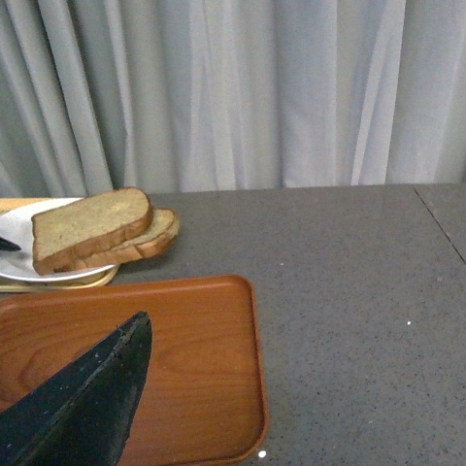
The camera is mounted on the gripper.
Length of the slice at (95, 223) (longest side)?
14.4 cm

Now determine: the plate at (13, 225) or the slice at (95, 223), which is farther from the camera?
the plate

